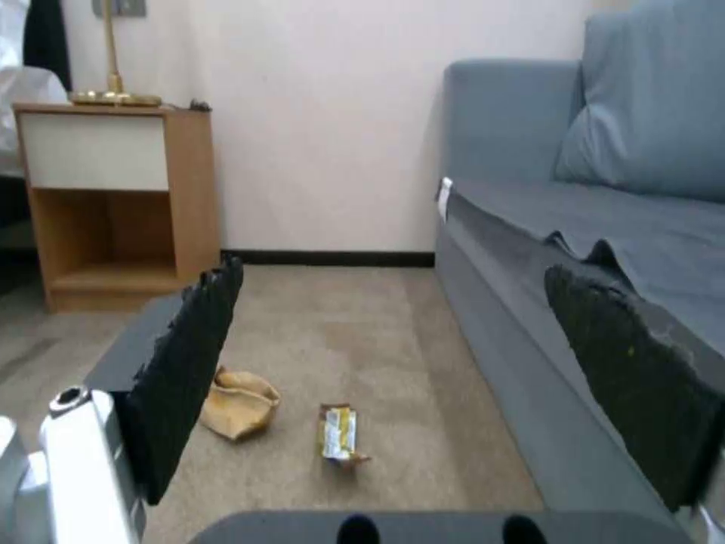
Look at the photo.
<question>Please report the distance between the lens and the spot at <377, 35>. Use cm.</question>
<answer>131.0 centimetres</answer>
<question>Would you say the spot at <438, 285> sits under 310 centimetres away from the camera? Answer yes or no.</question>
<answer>Yes</answer>
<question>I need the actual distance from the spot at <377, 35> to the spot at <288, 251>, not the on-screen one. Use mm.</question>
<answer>688 millimetres</answer>
